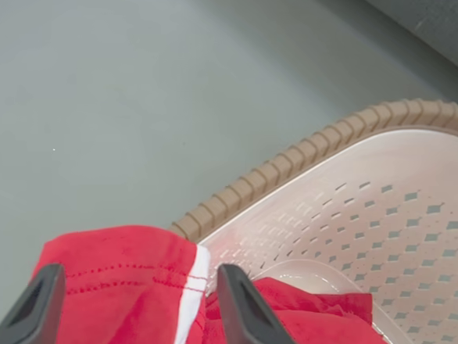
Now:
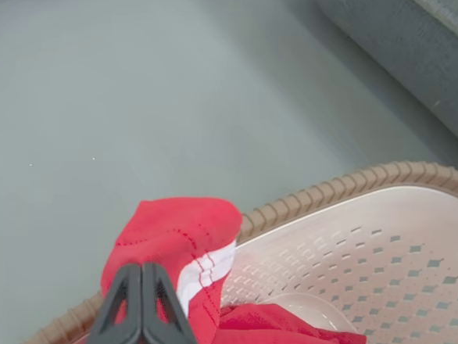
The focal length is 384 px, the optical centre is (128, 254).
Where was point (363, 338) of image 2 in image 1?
[368, 296]
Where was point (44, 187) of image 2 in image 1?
[9, 188]
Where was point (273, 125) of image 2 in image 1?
[246, 78]
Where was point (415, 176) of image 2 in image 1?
[398, 118]
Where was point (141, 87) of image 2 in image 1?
[96, 62]
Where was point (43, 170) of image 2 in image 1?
[5, 171]
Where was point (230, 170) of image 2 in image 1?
[205, 135]
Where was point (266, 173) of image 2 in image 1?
[245, 133]
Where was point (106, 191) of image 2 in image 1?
[75, 181]
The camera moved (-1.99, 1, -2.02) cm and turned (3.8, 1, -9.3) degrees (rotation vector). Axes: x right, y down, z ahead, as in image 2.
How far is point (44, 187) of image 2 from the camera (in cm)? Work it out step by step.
Match in image 1: (9, 188)
Lens distortion: small
Corrected for the turn = (9, 188) rotated by (-3.8, -1, 9.3) degrees = (13, 195)
Parallax in x = 13 - 44 = -31 px
Pixels from centre = 13 - 128 = -115 px
Depth = (focal length * move right - pixels from centre * move ahead) / parallax = (384 * (-1.99) - (-115) * (-2.02)) / (-31) = (-764.16 - 232.3) / (-31) = -996.46 / (-31) = 32.1 cm
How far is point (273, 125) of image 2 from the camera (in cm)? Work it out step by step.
Match in image 1: (246, 78)
Lens distortion: small
Corrected for the turn = (246, 78) rotated by (-3.8, -1, 9.3) degrees = (260, 129)
Parallax in x = 260 - 273 = -13 px
Pixels from centre = 260 - 128 = 132 px
Depth = (focal length * move right - pixels from centre * move ahead) / parallax = (384 * (-1.99) - 132 * (-2.02)) / (-13) = (-764.16 - (-266.64)) / (-13) = -497.52 / (-13) = 38.3 cm
